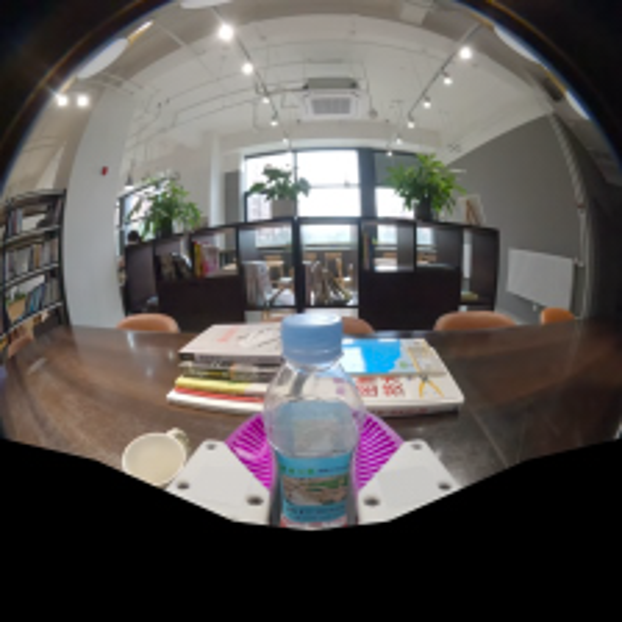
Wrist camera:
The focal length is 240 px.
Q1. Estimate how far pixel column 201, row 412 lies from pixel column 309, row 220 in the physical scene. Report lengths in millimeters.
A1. Around 1386 millimeters.

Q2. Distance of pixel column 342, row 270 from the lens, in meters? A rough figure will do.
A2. Estimated at 5.21 meters.

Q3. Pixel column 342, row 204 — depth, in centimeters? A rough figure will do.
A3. Its depth is about 551 centimeters.

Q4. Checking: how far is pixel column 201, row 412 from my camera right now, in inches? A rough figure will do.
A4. It's 15 inches away.

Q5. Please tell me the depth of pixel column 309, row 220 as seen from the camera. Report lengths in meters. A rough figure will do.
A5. The depth is 1.51 meters.

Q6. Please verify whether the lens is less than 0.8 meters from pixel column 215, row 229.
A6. Nope

